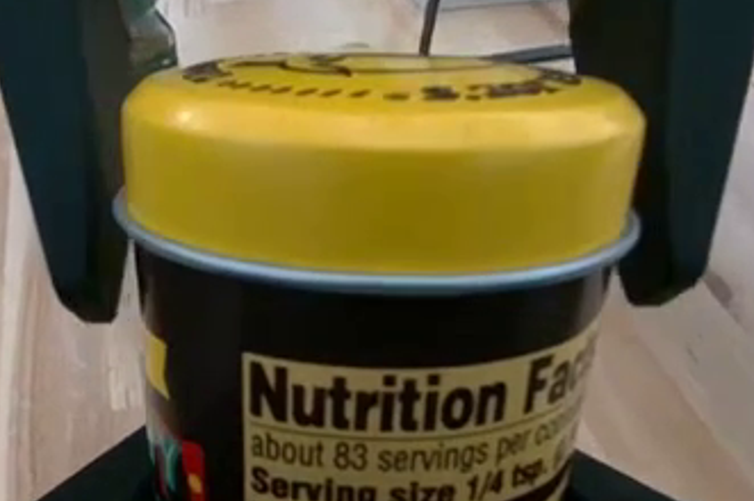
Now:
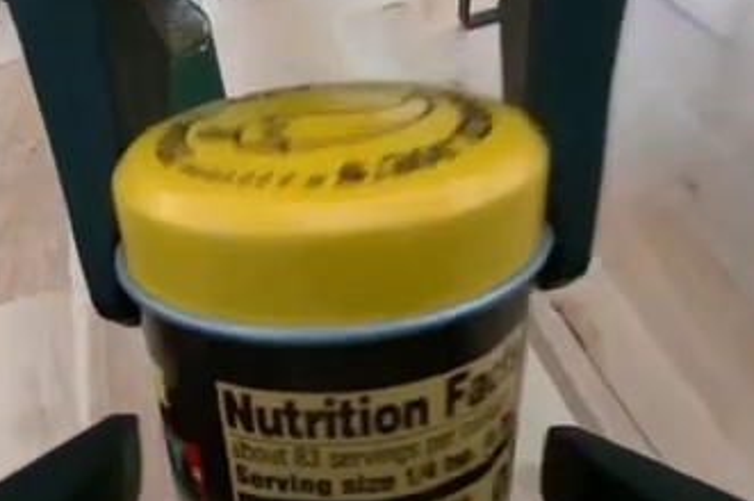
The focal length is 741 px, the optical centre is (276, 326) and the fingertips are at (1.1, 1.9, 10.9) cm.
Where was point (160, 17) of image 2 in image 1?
[127, 17]
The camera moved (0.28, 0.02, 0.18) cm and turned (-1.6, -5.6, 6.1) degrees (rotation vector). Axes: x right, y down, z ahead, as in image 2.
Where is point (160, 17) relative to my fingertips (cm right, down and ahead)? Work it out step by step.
Same point in image 1: (127, 17)
Lens distortion: small
With the camera's turn undone = (127, 17) rotated by (1.6, 5.6, -6.1) degrees = (167, 12)
Shift in x = 167 - 160 = 7 px, too small to triangulate
Depth ≈ 12.8 cm
Right of the camera = (x - centre x) · depth / focal length = (160 - 276) · 12.8 / 741 = -2.0 cm
Down from the camera = (y - centre y) · depth / focal length = (17 - 326) · 12.8 / 741 = -5.3 cm
From the fingertips = (right, down, depth) - fingertips = (-2.0, -5.3, 12.8) - (1.1, 1.9, 10.9) = (-3.1, -7.2, 1.9) cm
Between the fingers? no
